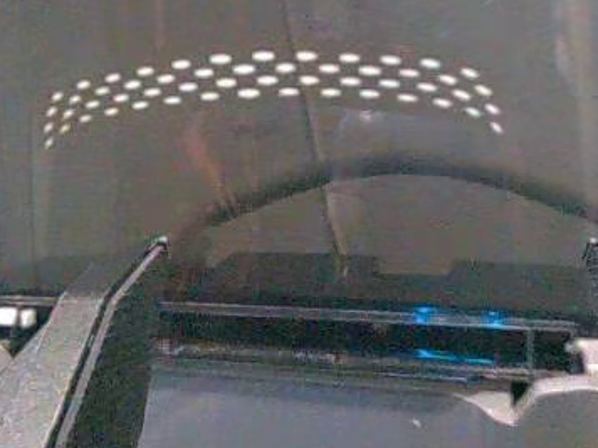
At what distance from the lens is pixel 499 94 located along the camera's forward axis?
321mm

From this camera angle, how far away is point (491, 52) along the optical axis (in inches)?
12.40

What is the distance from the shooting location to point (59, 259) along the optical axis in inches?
16.27

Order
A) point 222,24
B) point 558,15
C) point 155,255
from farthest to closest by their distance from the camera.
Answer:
point 222,24 > point 558,15 > point 155,255

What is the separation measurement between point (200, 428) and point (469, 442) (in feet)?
0.469

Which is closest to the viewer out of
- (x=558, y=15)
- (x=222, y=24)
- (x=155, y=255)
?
(x=155, y=255)

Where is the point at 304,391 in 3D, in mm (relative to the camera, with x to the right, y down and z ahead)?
(3, 85, 355)

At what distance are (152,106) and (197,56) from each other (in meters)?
0.040

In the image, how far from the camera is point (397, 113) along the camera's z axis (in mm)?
338

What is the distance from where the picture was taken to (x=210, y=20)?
348 millimetres

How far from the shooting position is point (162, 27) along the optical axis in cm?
35.6

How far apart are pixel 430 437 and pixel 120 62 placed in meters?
0.254

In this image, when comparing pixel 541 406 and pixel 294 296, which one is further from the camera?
pixel 294 296

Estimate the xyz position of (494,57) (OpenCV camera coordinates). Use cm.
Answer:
(9.3, -7.9, 31.6)

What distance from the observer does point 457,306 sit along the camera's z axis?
0.360m

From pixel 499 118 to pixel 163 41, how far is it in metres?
0.179

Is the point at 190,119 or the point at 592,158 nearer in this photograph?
the point at 592,158

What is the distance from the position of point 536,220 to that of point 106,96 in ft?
0.787

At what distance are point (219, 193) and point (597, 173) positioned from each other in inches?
7.67

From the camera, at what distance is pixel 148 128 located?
378mm

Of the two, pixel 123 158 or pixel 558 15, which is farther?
pixel 123 158

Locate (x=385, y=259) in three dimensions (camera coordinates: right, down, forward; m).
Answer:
(0.046, 0.018, 0.364)

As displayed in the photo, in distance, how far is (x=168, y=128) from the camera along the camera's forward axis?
375 mm
